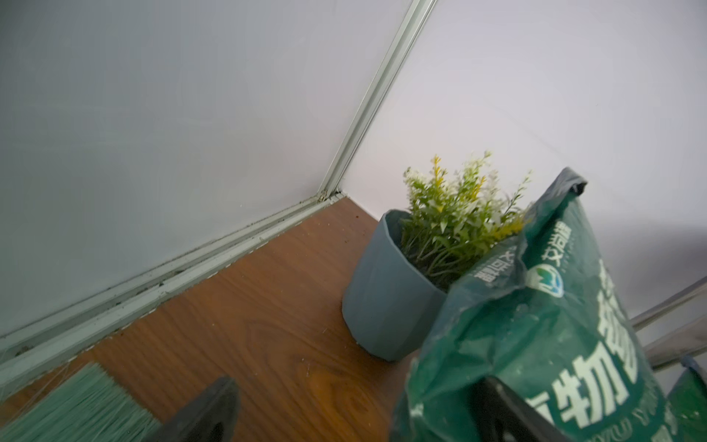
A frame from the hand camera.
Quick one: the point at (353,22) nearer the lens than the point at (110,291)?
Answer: no
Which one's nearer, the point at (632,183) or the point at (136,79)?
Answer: the point at (136,79)
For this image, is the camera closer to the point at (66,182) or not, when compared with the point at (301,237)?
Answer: yes
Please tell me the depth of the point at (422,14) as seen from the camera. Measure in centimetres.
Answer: 42.9 centimeters
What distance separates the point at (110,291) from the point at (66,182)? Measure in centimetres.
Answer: 9.6 centimeters
